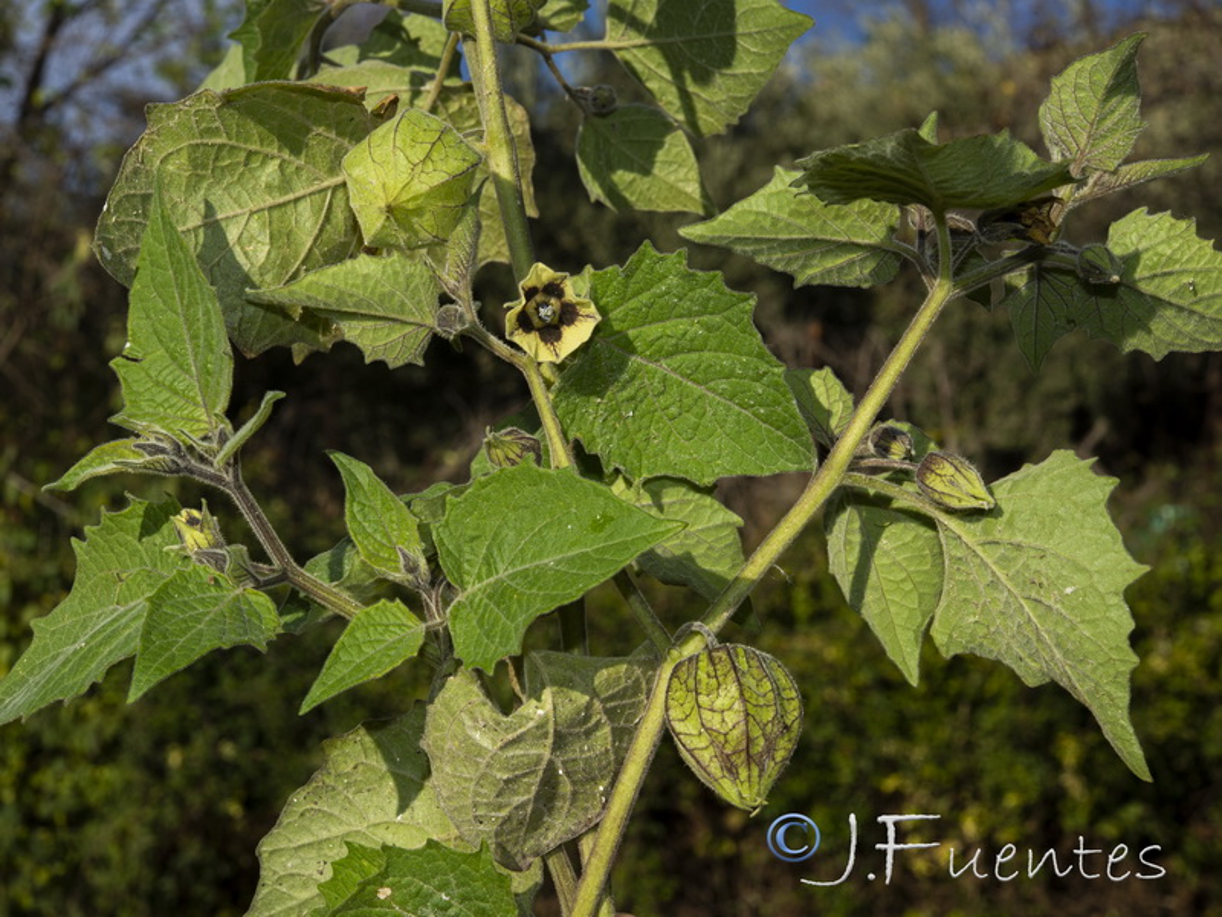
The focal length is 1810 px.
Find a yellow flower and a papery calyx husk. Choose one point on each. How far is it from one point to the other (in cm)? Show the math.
Yellow flower: at (550, 317), depth ≈ 35.6 cm
Papery calyx husk: at (735, 720), depth ≈ 33.9 cm
Gap across the image ≈ 8.5 cm
Depth gap = 35.6 - 33.9 = 1.7 cm
Total distance = sqrt(gap across the image^2 + depth gap^2) = sqrt(8.5^2 + 1.7^2) = 8.7 cm
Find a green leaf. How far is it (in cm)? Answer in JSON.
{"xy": [1045, 589], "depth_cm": 37.2}
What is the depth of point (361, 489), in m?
0.347
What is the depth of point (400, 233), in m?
0.362
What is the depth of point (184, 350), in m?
0.348
